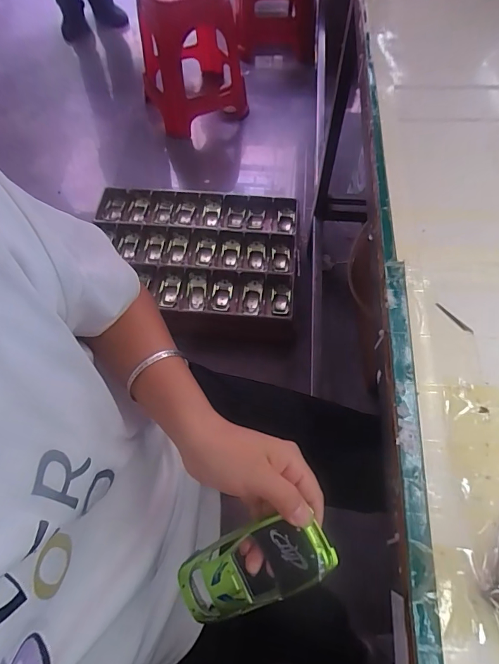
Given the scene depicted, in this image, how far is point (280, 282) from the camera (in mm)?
1179

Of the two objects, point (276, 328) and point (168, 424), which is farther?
point (276, 328)

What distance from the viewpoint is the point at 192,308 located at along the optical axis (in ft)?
3.79

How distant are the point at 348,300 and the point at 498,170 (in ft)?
2.45

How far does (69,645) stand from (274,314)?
90.7 cm

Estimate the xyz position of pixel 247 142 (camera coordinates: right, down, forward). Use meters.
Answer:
(-0.008, -0.973, 2.060)

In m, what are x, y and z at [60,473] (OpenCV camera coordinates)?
(-0.112, 0.084, 0.238)

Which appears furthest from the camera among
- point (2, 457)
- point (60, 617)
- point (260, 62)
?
point (260, 62)

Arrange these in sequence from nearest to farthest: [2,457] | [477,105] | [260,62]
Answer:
1. [2,457]
2. [477,105]
3. [260,62]

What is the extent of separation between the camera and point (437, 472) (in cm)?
31.0

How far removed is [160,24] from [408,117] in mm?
1458

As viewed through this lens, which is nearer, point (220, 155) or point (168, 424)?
point (168, 424)

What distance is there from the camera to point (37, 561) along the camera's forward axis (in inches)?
9.45

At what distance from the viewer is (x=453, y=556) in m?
0.28

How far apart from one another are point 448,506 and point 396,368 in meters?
0.11

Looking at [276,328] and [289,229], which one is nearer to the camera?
[276,328]

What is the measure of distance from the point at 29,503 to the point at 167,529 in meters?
0.19

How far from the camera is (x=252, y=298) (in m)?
1.16

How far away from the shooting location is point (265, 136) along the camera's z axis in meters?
1.89

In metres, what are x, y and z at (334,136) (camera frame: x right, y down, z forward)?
(0.224, -0.516, 1.058)

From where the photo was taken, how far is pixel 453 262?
0.40m

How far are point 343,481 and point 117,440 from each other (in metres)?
0.31

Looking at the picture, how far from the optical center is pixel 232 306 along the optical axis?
1137 mm
